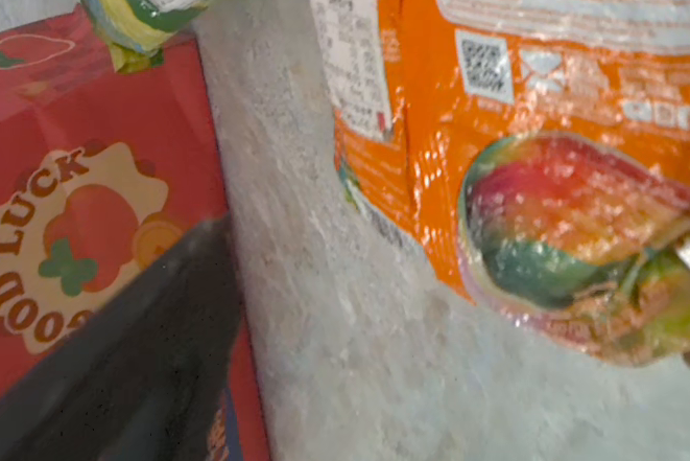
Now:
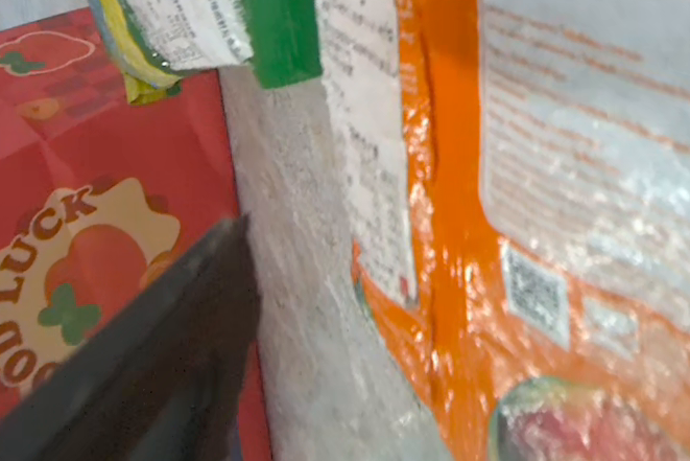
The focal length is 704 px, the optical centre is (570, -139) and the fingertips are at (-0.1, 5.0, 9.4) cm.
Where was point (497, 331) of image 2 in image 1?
[459, 114]
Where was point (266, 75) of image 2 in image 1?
out of view
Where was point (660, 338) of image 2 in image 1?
[577, 61]
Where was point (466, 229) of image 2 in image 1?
[429, 34]
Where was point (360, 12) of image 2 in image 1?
out of view
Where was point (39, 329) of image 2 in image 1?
[39, 281]
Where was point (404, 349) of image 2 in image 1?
[385, 186]
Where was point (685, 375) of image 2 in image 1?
[598, 83]
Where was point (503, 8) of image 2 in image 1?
out of view
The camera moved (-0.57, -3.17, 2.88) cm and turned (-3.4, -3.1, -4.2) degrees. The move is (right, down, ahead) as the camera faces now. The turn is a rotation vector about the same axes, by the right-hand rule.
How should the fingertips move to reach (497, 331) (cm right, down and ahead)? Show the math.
Match in image 1: (459, 114)
Lens distortion: small
Corrected for the turn = (459, 114) rotated by (3.4, 3.1, 4.2) degrees = (483, 59)
Shift in y = 59 - 331 = -272 px
Pixels from centre = 59 - (-139) = 198 px
Depth = (focal length * move down - pixels from centre * move ahead) / shift = (704 * (-3.17) - 198 * 2.88) / (-272) = (-2231.68 - 570.24) / (-272) = -2801.92 / (-272) = 10.3 cm
Right of the camera: about -1.0 cm
Down from the camera: about 6.4 cm
From the fingertips = (right, down, depth) - fingertips = (-1.0, 6.4, 10.3) - (-0.1, 5.0, 9.4) = (-0.9, 1.4, 0.9) cm
Between the fingers? maybe
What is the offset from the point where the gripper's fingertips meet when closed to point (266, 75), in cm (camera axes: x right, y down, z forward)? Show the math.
Match in image 1: out of view, so can't triangulate
Estimated depth: about 15.4 cm
Right of the camera: about -6.6 cm
Down from the camera: about 4.4 cm
From the fingertips = (right, down, depth) - fingertips = (-6.6, 4.4, 15.4) - (-0.1, 5.0, 9.4) = (-6.5, -0.6, 6.0) cm
Between the fingers? no
